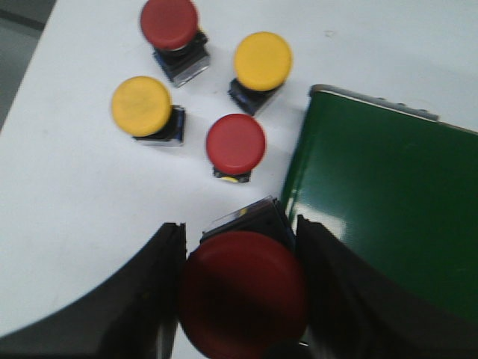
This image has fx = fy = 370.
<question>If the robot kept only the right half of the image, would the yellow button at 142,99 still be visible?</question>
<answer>no</answer>
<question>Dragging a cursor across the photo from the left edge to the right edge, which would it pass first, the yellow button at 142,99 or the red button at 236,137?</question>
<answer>the yellow button</answer>
